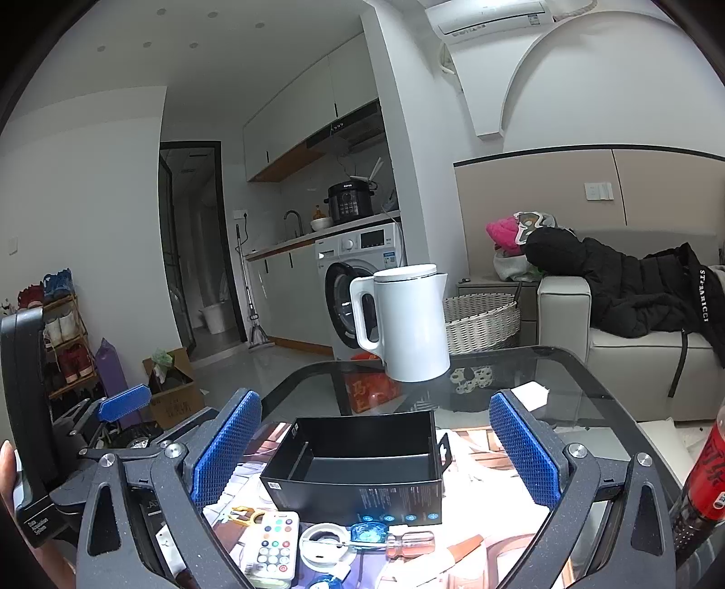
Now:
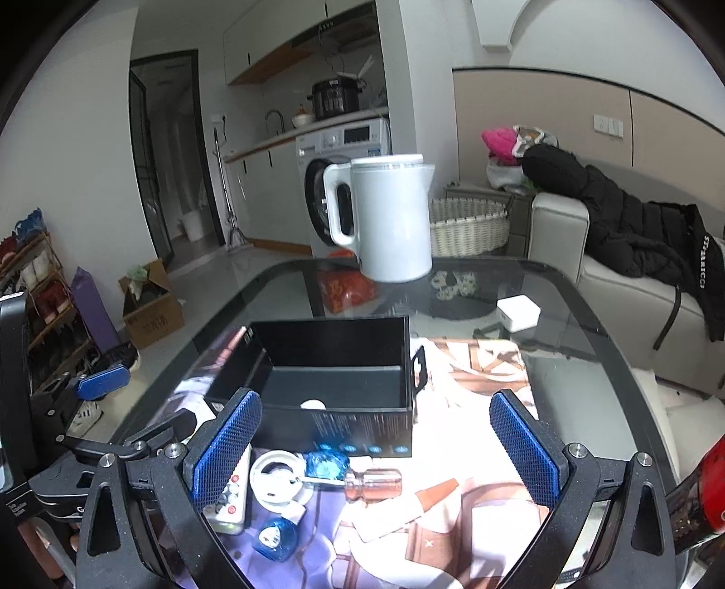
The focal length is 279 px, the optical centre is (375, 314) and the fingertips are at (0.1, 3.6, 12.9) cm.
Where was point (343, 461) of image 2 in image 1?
[383, 529]
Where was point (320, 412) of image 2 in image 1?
[365, 486]
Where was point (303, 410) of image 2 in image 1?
[348, 485]
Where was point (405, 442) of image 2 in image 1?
[436, 509]
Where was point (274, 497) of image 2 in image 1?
[322, 559]
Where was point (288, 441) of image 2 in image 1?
[334, 514]
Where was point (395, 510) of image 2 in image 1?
[430, 563]
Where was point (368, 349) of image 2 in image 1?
[398, 439]
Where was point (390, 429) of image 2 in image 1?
[423, 498]
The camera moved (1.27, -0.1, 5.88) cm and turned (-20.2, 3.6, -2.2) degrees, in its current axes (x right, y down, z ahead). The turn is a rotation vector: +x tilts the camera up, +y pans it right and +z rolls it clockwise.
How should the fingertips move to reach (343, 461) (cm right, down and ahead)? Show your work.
In image 1: (383, 529)
Lens distortion: too large to triangulate
Depth ≈ 20.7 cm
Right of the camera ≈ -2.6 cm
Down from the camera ≈ 12.3 cm
From the fingertips = (right, down, depth) - fingertips = (-2.6, 12.3, 20.7) - (0.1, 3.6, 12.9) = (-2.7, 8.7, 7.8) cm
Would closing now pinch that exact spot? no
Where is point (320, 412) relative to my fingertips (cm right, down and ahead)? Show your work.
In image 1: (365, 486)
Lens distortion: too large to triangulate
Depth ≈ 18.6 cm
Right of the camera ≈ -3.9 cm
Down from the camera ≈ 6.9 cm
From the fingertips = (right, down, depth) - fingertips = (-3.9, 6.9, 18.6) - (0.1, 3.6, 12.9) = (-4.0, 3.3, 5.7) cm
Would closing now pinch that exact spot? no
